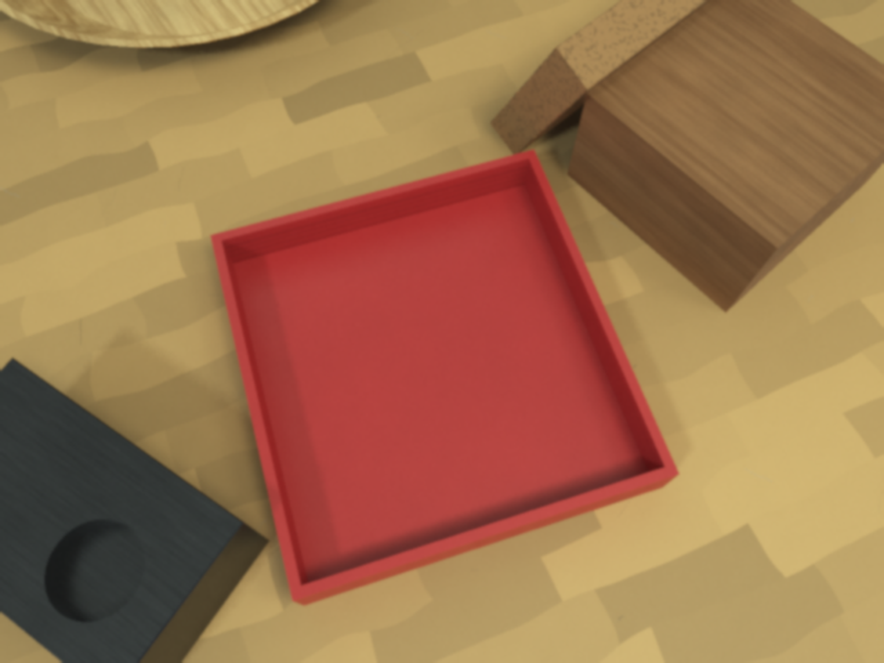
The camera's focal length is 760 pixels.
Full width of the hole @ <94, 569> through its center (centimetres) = 3
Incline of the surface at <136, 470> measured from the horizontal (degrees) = 0
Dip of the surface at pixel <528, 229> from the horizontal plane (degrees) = 0
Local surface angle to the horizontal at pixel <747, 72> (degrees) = 0
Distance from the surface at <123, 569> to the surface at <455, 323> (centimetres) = 14
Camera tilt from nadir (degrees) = 24
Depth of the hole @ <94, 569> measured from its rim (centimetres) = 1
